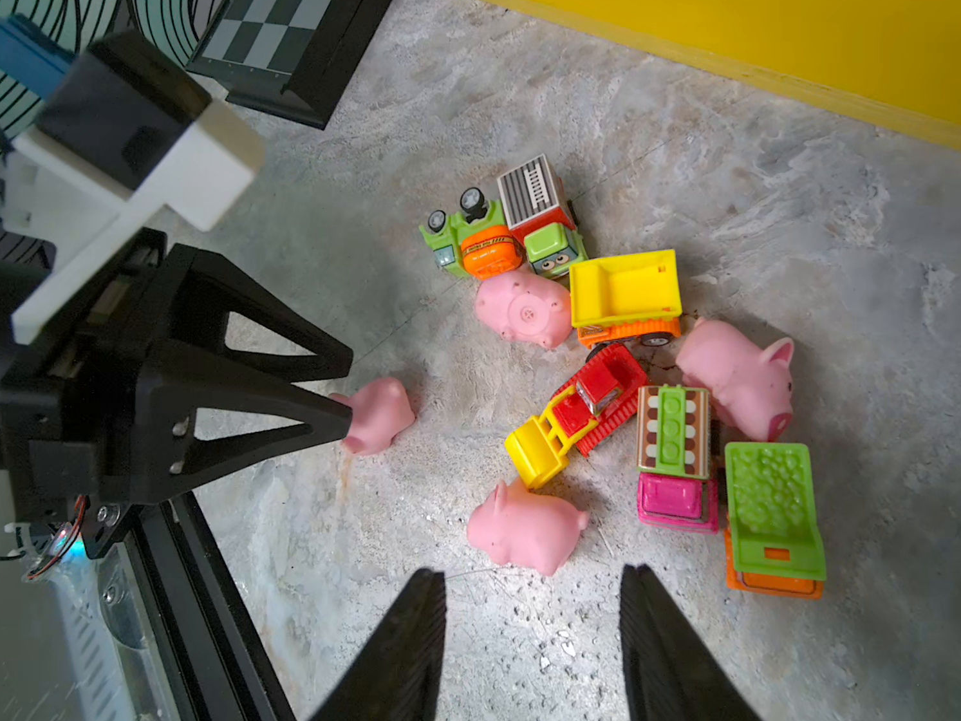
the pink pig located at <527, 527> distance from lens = 16.8cm.
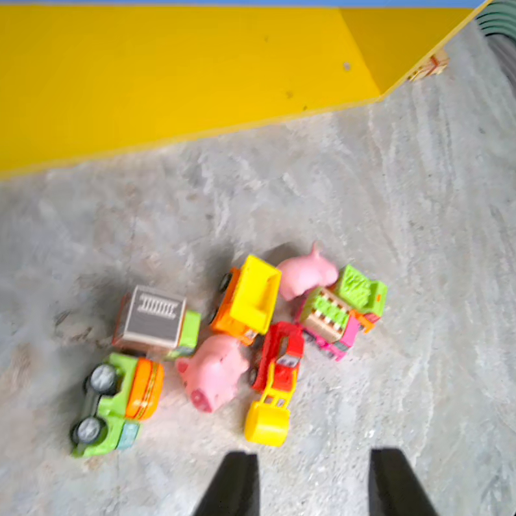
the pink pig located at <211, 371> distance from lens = 24.2cm.
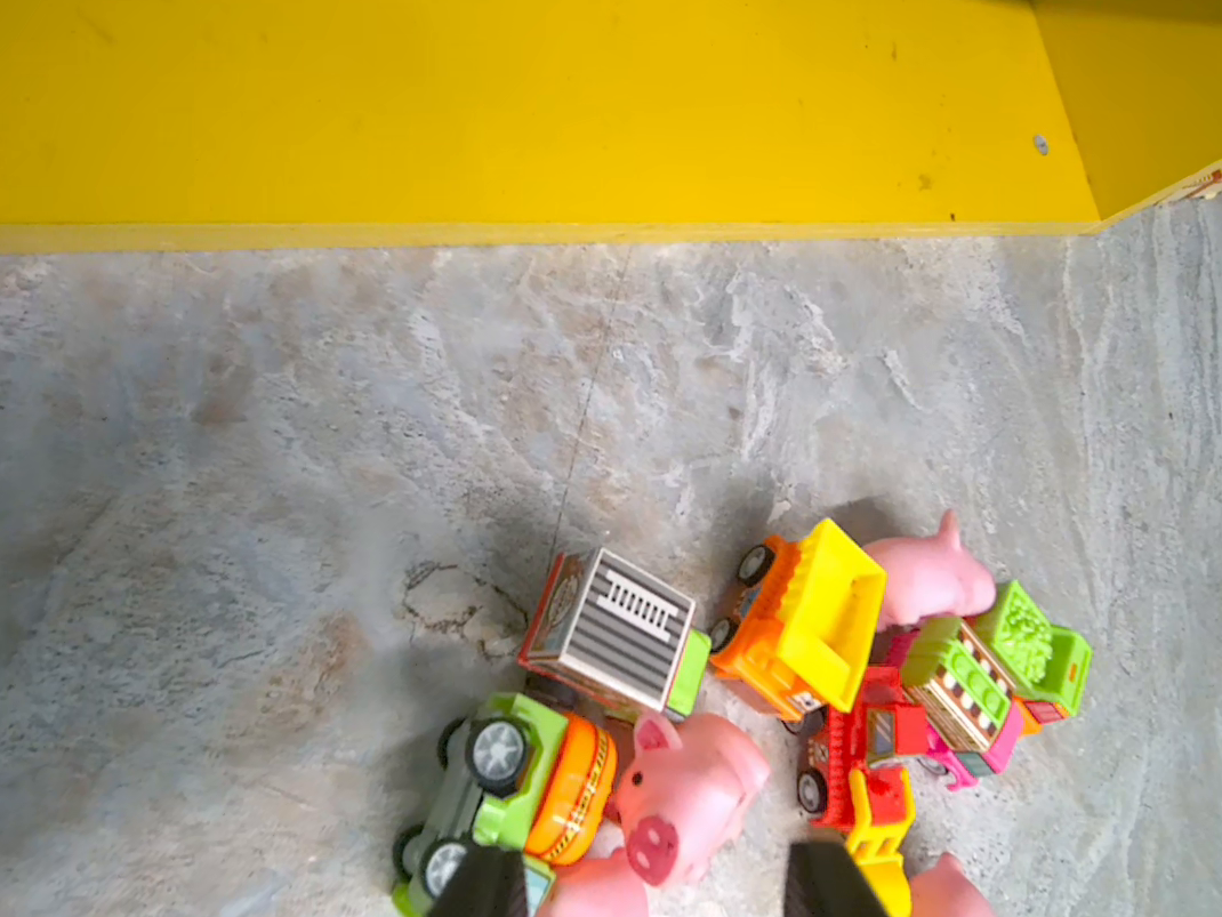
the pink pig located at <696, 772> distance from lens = 18.0cm.
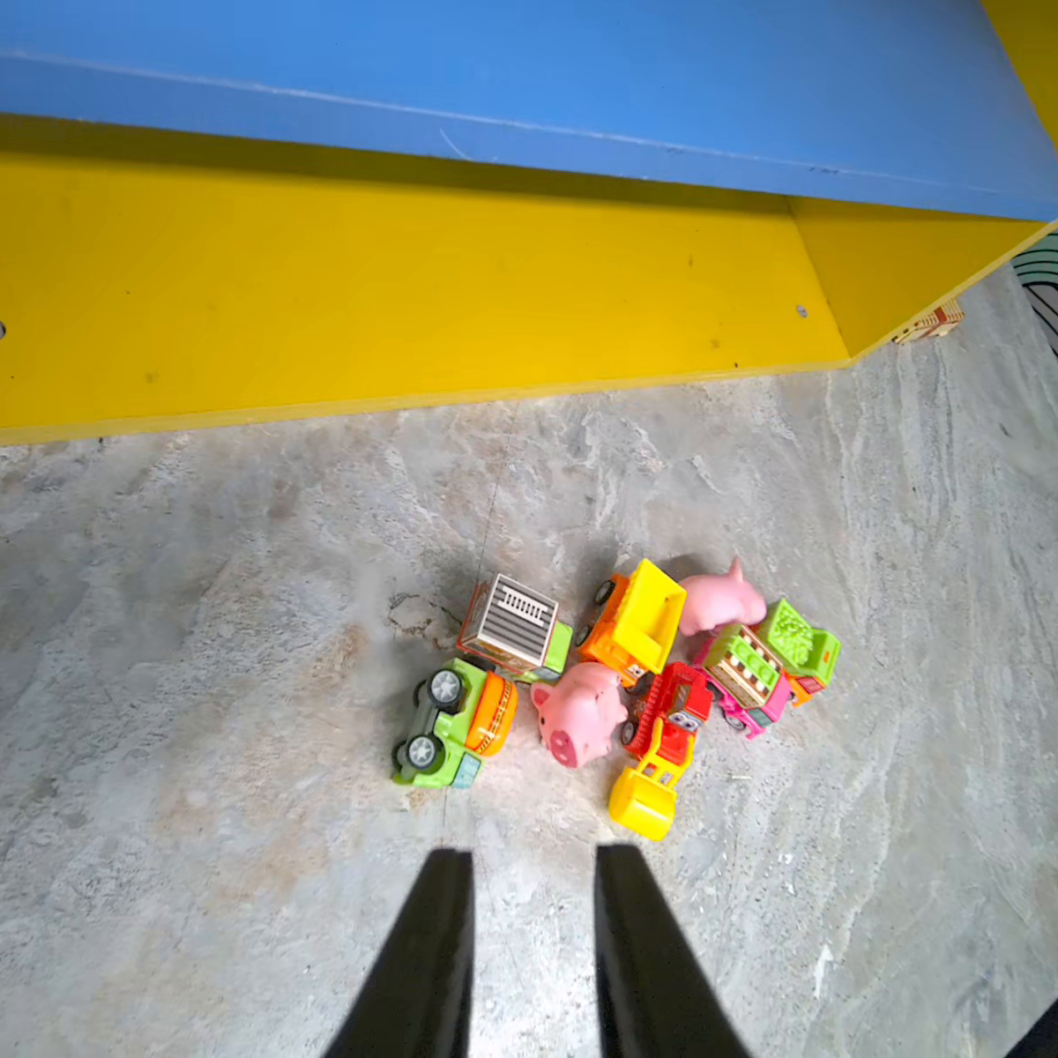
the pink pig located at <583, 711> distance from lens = 23.2cm.
